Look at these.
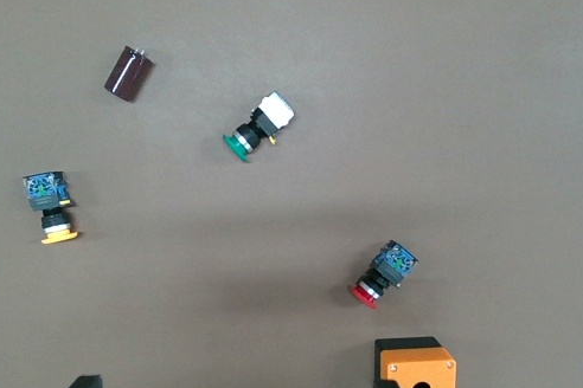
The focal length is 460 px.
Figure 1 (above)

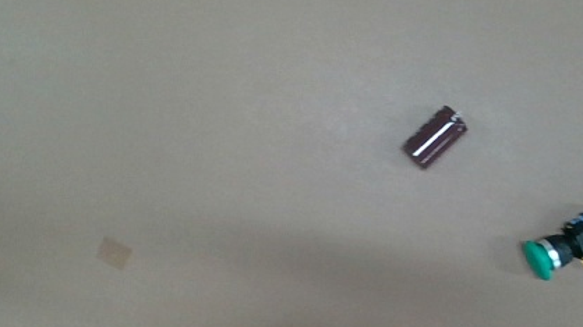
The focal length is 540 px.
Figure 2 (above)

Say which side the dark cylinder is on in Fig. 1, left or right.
Left
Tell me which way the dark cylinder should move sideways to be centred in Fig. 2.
Left
